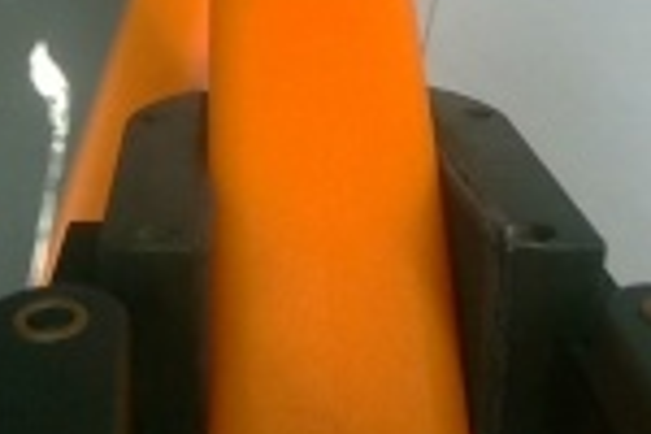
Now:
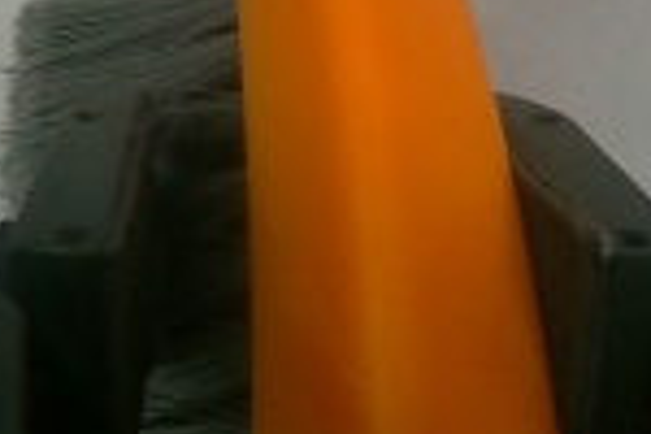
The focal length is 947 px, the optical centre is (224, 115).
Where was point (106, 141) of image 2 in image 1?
on the gripper
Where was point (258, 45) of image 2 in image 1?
moved
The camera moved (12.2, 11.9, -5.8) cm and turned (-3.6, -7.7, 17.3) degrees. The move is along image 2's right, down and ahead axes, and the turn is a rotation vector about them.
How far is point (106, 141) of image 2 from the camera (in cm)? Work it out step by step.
Same point in image 1: it moves with the camera, so can't triangulate
Depth ~ 9.2 cm
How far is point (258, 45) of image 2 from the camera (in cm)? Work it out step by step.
Same point in image 1: it moved, so can't triangulate
Depth ~ 9.8 cm
